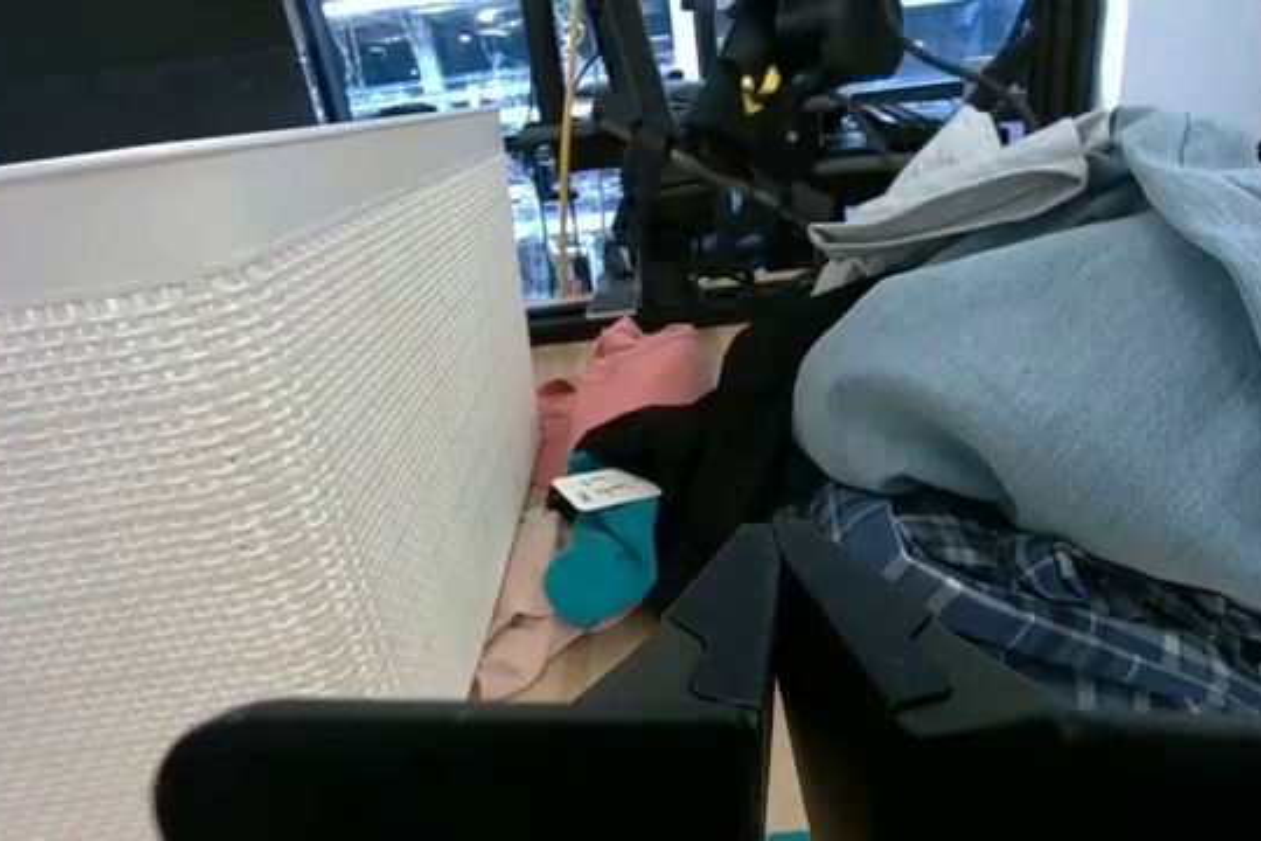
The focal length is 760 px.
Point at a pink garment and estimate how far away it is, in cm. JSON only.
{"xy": [645, 370], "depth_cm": 49.2}
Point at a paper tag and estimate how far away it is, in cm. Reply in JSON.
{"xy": [598, 489], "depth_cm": 41.6}
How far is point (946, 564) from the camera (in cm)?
29.0
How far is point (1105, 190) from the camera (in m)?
0.33
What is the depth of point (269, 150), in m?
0.18
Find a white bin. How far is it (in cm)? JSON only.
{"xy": [237, 381], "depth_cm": 18.3}
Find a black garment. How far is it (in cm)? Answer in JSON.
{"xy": [713, 447], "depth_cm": 40.7}
